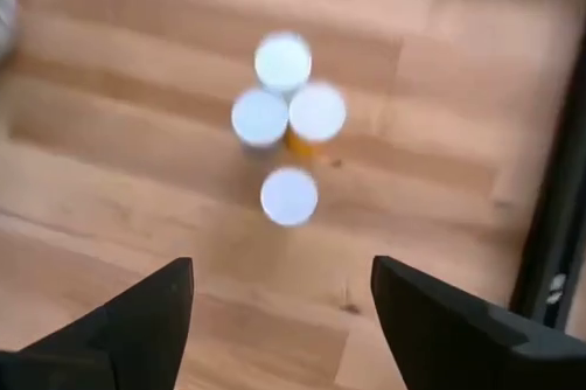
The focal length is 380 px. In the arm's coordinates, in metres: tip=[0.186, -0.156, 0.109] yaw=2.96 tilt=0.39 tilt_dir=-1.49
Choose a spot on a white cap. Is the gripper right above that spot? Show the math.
White cap: pixel (288, 196)
Spot straight below the gripper: (289, 239)
Offset right in the image ≈ 0.000 m
Offset up in the image ≈ 0.024 m
Image right, in the arm's axes = (cos(yaw), sin(yaw)) = (cos(2.96), sin(2.96)) = (-0.984, 0.181)
Image up, in the arm's axes = (-sin(yaw), cos(yaw)) = (-0.181, -0.984)
Move = offset right · image right + offset up · image up = 0.000 · (-0.984, 0.181) + 0.024 · (-0.181, -0.984) = (-0.004, -0.024) m
New position = tip + move = (0.186, -0.156) + (-0.004, -0.024) = (0.182, -0.180) m
Length of the move = √((-0.004)² + (-0.024)²) = 0.024 m
Lined up (within 0.02 m)? 0.024 ≥ 0.02, so no
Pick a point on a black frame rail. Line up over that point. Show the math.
Black frame rail: pixel (583, 143)
Spot straight below the gripper: (289, 239)
Offset right in the image ≈ 0.169 m
Offset up in the image ≈ 0.059 m
Image right, in the arm's axes = (cos(yaw), sin(yaw)) = (cos(2.96), sin(2.96)) = (-0.984, 0.181)
Image up, in the arm's axes = (-sin(yaw), cos(yaw)) = (-0.181, -0.984)
Move = offset right · image right + offset up · image up = 0.169 · (-0.984, 0.181) + 0.059 · (-0.181, -0.984) = (-0.177, -0.027) m
New position = tip + move = (0.186, -0.156) + (-0.177, -0.027) = (0.009, -0.183) m
Length of the move = √((-0.177)² + (-0.027)²) = 0.179 m
Already lined up (within 0.02 m)? 0.179 ≥ 0.02, so no
